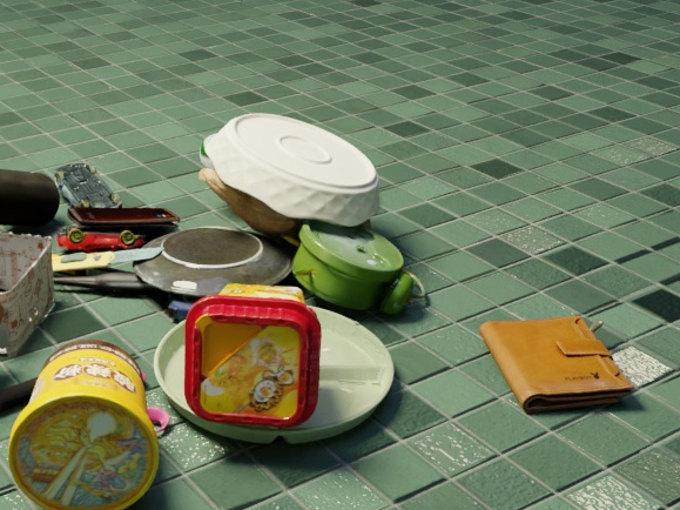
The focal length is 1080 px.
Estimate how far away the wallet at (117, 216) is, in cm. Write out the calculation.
Edges: (68, 216), (178, 217)
True size ≈ 13.3 cm
Size in the image = √((178 - 68)² + (217 - 216)²) = 110 px
Distance from the camera = focal length × true size / size in the image = 1080 × 13.3 / 110 = 130.6 cm
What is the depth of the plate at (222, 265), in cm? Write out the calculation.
Edges: (134, 273), (282, 247)
True size ≈ 16.6 cm
Size in the image = √((282 - 134)² + (273 - 247)²) = 150 px
Distance from the camera = focal length × true size / size in the image = 1080 × 16.6 / 150 = 119.5 cm
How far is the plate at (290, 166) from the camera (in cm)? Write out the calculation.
Edges: (202, 176), (377, 176)
True size ≈ 19.9 cm
Size in the image = 377 - 202 = 175 px
Distance from the camera = focal length × true size / size in the image = 1080 × 19.9 / 175 = 122.8 cm
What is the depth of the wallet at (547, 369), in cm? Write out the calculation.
Edges: (480, 326), (633, 389)
True size ≈ 16.0 cm
Size in the image = √((633 - 480)² + (389 - 326)²) = 165 px
Distance from the camera = focal length × true size / size in the image = 1080 × 16.0 / 165 = 104.7 cm
